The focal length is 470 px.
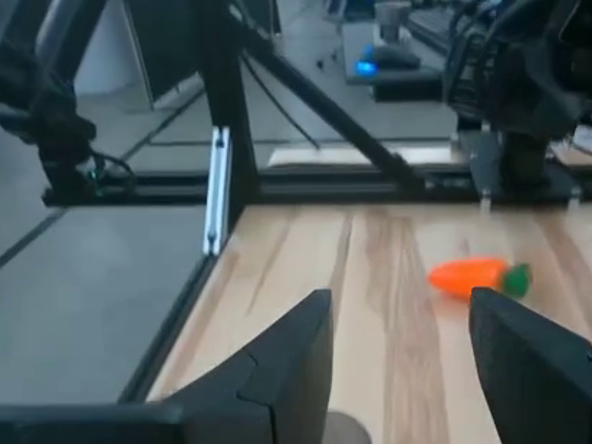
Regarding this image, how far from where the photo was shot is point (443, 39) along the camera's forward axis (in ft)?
3.171

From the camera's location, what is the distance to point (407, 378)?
357 millimetres

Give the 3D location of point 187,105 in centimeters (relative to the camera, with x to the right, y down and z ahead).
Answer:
(-81.6, -89.5, 374.0)

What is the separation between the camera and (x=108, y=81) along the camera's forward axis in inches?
158.23

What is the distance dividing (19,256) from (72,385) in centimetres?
93.5

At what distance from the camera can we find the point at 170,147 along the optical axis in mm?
3057

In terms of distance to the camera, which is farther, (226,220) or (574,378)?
(226,220)

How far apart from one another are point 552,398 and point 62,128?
26.06 inches

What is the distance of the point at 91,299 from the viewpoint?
1.858m

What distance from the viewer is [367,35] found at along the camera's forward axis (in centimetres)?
111.9

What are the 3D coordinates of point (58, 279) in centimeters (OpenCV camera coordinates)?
(-94.1, 23.1, 200.3)

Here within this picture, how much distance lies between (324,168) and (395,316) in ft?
0.964

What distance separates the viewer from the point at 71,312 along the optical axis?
1.807 meters

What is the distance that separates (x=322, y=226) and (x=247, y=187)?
0.116 m

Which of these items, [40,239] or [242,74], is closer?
[242,74]

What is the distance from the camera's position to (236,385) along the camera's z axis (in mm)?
64

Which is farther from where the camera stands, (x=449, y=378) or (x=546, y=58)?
(x=449, y=378)

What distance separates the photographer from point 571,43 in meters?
0.310

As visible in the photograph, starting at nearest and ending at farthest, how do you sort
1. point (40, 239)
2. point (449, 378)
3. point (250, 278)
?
1. point (449, 378)
2. point (250, 278)
3. point (40, 239)

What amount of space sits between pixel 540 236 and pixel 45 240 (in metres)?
2.287

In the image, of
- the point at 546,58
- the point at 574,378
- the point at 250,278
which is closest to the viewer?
the point at 574,378

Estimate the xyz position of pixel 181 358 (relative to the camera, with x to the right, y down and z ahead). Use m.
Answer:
(-0.095, 0.116, 0.411)

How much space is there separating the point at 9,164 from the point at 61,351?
6.547 ft
